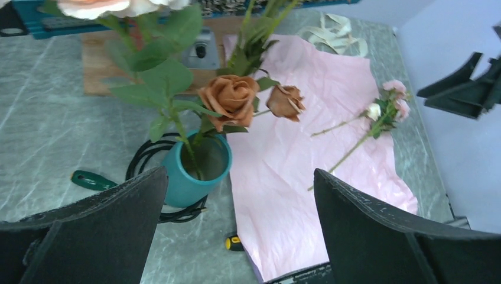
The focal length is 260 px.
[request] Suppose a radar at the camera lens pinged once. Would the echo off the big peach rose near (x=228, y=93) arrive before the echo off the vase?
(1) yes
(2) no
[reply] 1
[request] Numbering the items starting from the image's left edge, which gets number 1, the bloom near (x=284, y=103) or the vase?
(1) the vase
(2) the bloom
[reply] 1
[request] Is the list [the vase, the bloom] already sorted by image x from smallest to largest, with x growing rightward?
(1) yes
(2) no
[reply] 1
